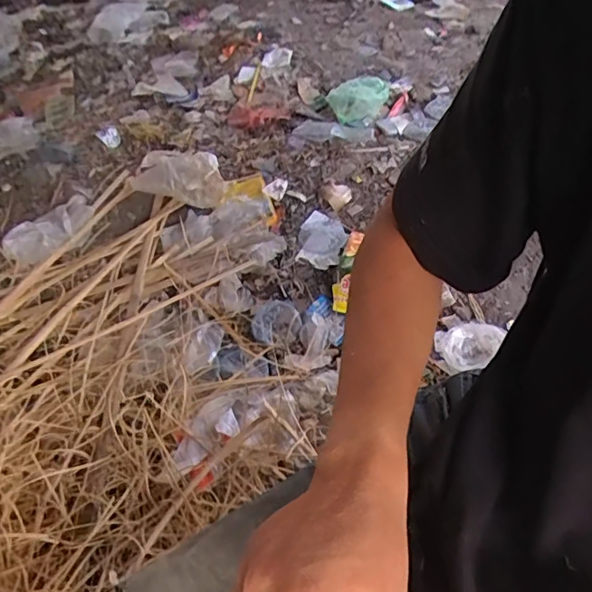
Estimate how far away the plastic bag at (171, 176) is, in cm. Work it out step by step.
Edge pixels: (140, 164), (226, 187)
Actual span ≈ 20.3 cm
Span in pixels = √((226 − 140)² + (187 − 164)²) = 89 px
Focal length ≈ 510 px
Distance = focal length × actual span ÷ span in pixels = 510 × 20.3 ÷ 89 = 116.3 cm
